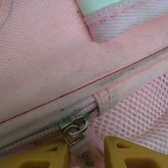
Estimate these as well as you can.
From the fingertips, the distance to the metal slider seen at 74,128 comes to 19 millimetres.
